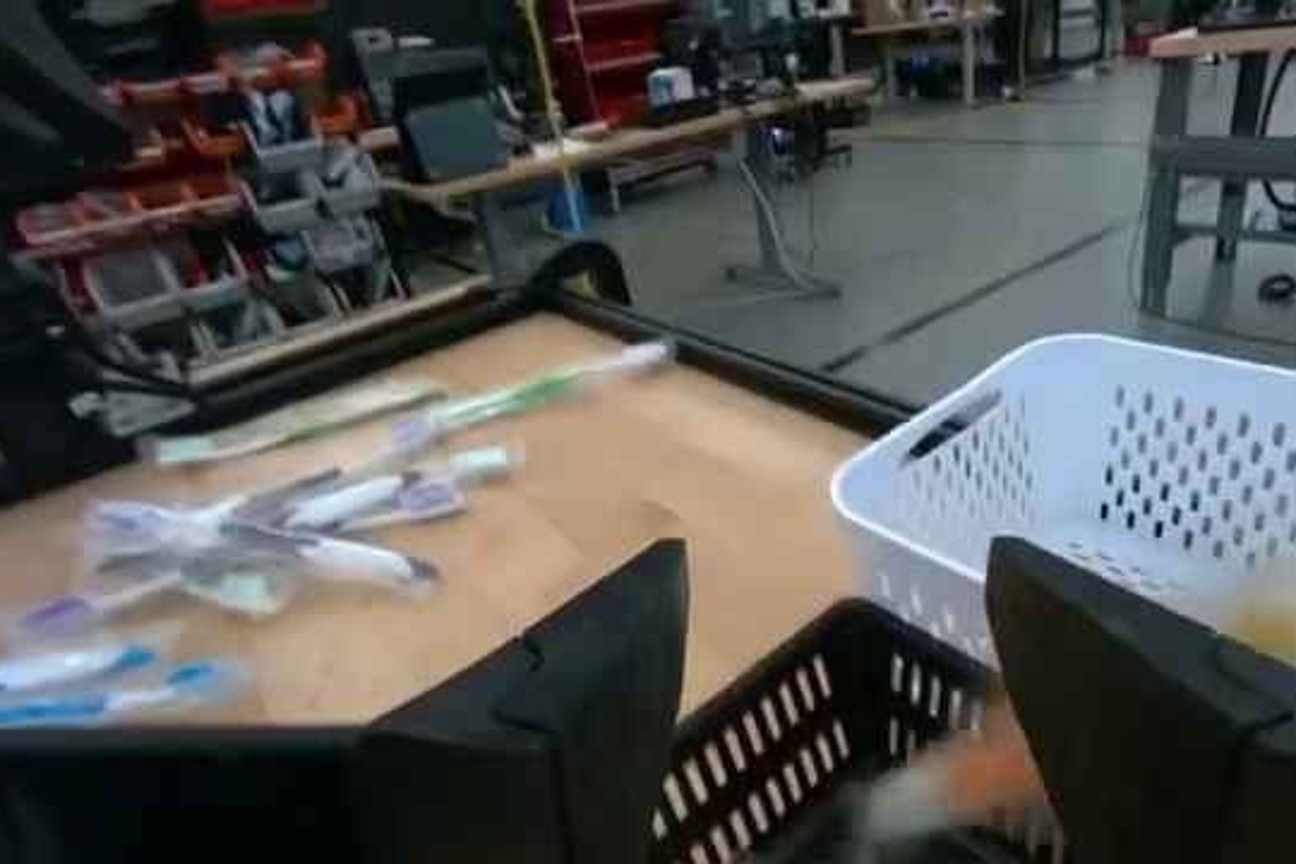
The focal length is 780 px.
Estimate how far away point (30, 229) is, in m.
1.64
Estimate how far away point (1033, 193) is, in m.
3.92
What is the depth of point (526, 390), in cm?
52.1
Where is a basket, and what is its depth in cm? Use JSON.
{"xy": [1170, 459], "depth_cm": 29.8}
